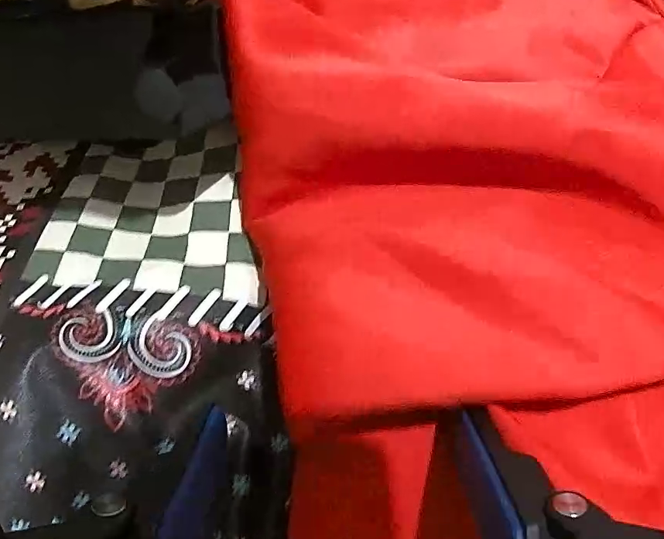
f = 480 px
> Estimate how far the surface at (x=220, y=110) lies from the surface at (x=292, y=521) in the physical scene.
0.130 m.
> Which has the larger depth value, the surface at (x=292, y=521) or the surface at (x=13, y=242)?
The surface at (x=13, y=242).
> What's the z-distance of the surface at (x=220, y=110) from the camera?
0.154 m.
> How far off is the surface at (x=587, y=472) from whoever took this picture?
0.107 m.
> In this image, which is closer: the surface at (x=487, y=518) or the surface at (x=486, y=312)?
The surface at (x=487, y=518).
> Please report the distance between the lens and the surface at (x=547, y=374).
0.113 m.
